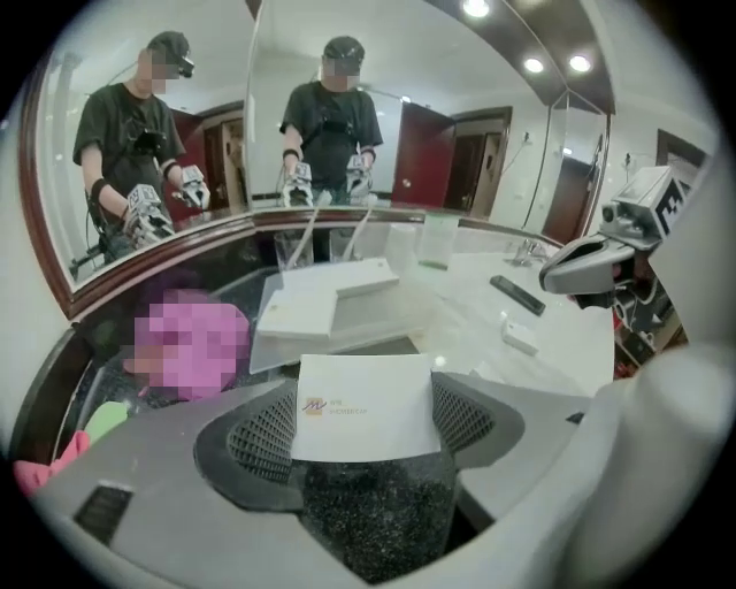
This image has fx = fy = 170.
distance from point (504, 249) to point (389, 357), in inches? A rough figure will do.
36 in
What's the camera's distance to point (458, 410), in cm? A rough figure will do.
7 cm
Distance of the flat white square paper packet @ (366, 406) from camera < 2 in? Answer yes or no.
no
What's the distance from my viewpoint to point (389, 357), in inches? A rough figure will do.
4 in
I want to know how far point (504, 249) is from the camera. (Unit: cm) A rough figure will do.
68 cm
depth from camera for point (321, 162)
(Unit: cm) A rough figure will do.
80 cm
